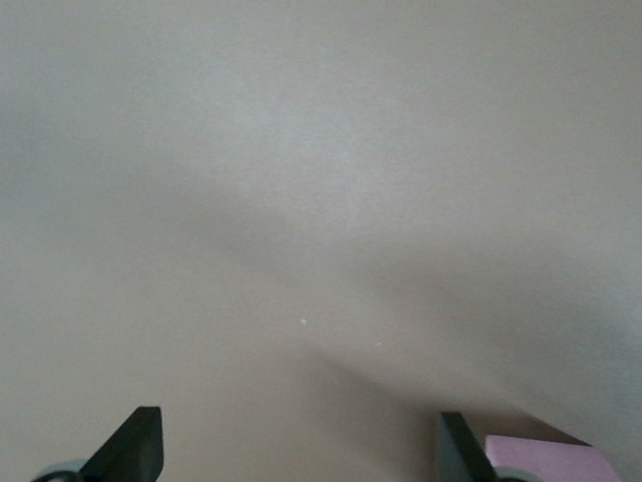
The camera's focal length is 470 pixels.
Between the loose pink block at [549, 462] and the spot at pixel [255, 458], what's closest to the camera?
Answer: The loose pink block at [549, 462].
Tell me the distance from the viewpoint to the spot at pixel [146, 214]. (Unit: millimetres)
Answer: 313 mm.
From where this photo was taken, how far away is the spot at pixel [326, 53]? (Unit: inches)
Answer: 11.2 in.
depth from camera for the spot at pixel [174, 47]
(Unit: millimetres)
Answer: 304 mm.
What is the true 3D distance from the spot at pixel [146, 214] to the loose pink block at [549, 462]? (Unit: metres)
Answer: 0.283 m.
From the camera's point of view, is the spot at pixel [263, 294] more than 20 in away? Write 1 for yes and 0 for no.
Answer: 0
